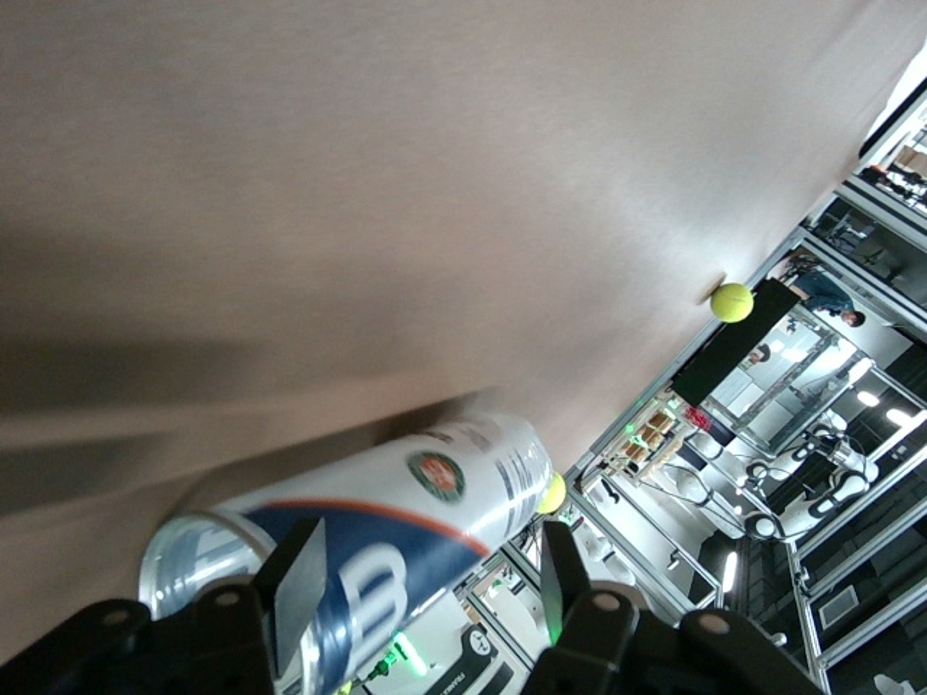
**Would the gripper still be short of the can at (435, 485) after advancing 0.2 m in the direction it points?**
Nope

